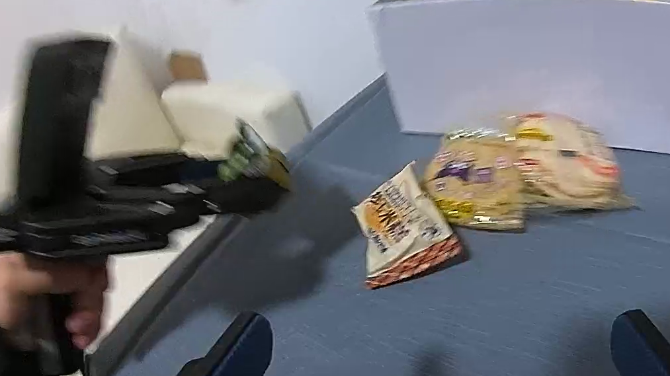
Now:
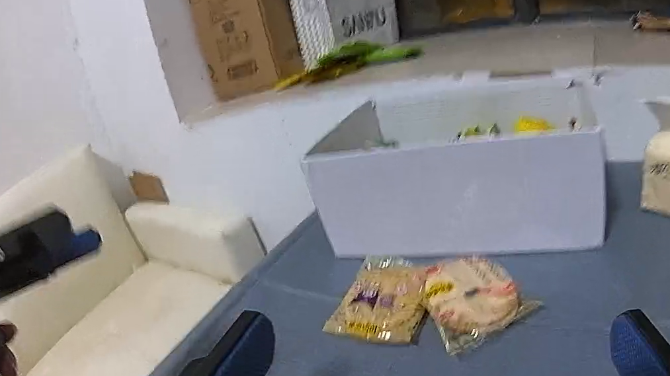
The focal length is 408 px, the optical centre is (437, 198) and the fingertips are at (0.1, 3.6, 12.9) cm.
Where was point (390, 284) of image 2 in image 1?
[488, 155]
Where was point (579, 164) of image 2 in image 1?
out of view
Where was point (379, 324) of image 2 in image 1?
[474, 203]
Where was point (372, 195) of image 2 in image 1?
[462, 54]
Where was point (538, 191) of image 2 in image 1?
out of view
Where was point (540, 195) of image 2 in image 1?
out of view
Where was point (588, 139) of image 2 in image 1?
out of view
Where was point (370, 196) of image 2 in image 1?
[459, 55]
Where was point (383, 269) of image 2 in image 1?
[476, 139]
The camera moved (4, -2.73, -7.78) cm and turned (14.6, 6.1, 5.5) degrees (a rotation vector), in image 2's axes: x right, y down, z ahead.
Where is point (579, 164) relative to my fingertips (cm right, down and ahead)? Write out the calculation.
Same point in image 1: out of view, so can't triangulate
Depth ~ 32.6 cm
Right of the camera ~ 11.8 cm
Down from the camera ~ -2.8 cm
Offset = (right, down, depth) - fingertips = (11.8, -2.8, 32.6) - (0.1, 3.6, 12.9) = (11.7, -6.4, 19.7) cm
Between the fingers? no
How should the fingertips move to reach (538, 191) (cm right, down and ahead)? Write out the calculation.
Same point in image 1: out of view, so can't triangulate
Depth ~ 34.7 cm
Right of the camera ~ 8.8 cm
Down from the camera ~ -0.5 cm
Offset = (right, down, depth) - fingertips = (8.8, -0.5, 34.7) - (0.1, 3.6, 12.9) = (8.7, -4.1, 21.8) cm
Between the fingers? no
